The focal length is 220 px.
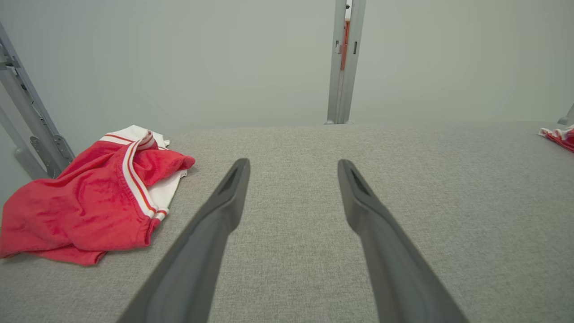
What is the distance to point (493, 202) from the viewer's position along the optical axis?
0.837ft

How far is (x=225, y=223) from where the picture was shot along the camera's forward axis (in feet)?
0.242

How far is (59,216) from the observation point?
0.721ft

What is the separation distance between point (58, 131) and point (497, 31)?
4.920ft

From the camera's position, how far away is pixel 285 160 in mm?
337

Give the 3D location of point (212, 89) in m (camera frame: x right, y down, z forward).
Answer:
(-0.244, -0.209, 0.707)

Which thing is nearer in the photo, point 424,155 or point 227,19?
point 424,155

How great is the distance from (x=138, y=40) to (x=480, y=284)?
2.843ft

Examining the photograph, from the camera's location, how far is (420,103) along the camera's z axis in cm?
75.5

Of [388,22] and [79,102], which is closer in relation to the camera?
[388,22]

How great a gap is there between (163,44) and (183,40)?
0.063 metres

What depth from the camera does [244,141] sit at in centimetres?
39.7

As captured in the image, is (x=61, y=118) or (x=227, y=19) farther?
(x=61, y=118)

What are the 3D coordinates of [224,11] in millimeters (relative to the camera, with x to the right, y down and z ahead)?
(-175, -395, 599)

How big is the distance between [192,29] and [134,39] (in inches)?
6.81

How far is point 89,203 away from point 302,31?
24.89 inches

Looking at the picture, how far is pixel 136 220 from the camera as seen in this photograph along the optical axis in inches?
9.12

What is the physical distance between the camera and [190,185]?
29.8 centimetres

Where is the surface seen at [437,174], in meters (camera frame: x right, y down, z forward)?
(0.209, 0.029, 0.301)

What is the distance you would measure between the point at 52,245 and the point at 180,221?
0.415 feet

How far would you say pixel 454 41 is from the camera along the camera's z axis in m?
0.653

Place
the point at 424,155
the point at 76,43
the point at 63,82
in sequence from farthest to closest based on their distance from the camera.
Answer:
the point at 63,82 → the point at 76,43 → the point at 424,155

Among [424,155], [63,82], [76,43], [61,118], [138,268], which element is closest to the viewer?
[138,268]
